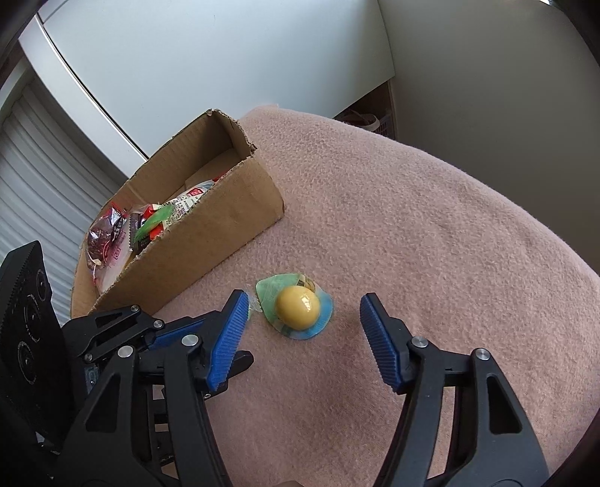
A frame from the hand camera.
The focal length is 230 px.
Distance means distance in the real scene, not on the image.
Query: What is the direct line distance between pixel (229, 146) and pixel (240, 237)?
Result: 15.8 cm
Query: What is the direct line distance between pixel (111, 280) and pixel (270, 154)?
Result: 21.4 cm
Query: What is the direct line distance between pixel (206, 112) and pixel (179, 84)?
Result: 10.0 cm
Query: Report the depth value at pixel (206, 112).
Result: 23.0 cm
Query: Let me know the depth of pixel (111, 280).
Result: 16.6 cm
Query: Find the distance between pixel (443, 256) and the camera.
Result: 12.3 cm
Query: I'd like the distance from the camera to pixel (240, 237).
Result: 17.4 cm
